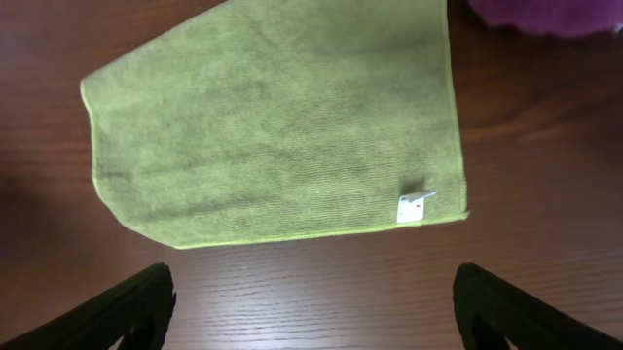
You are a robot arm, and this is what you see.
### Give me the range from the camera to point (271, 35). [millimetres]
270mm

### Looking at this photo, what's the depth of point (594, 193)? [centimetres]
24.6cm

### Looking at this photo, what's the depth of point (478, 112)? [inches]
10.0in

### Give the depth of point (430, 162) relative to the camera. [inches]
10.1in

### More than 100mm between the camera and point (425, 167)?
yes

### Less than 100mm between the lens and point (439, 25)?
no

